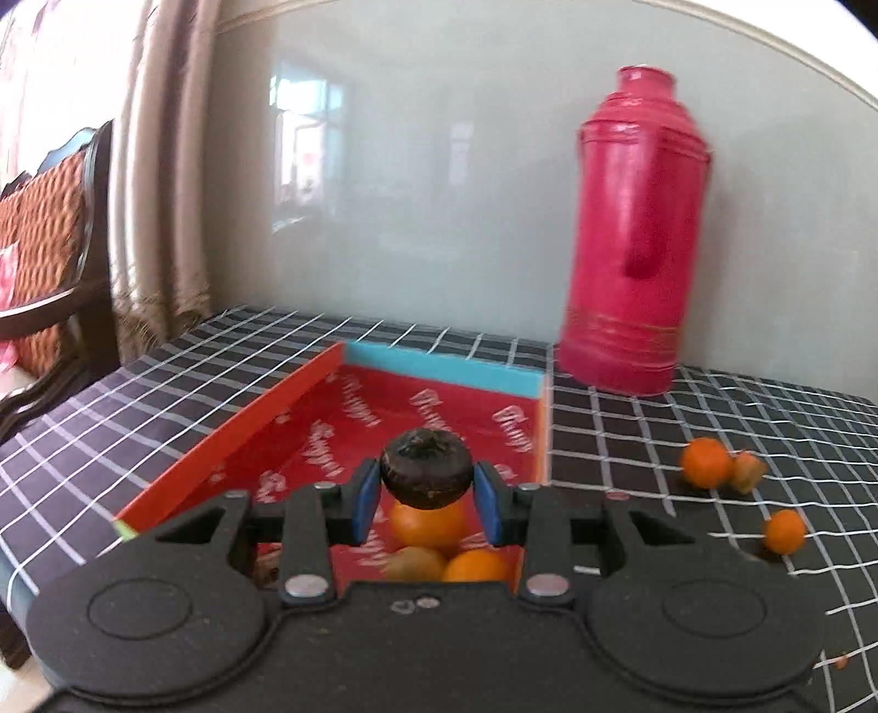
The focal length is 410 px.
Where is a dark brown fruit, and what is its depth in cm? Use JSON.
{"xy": [425, 464], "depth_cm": 13.0}
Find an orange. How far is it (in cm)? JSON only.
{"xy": [705, 461], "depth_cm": 24.3}
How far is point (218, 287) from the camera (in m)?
0.644
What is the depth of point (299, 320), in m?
0.559
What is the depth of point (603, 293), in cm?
38.4
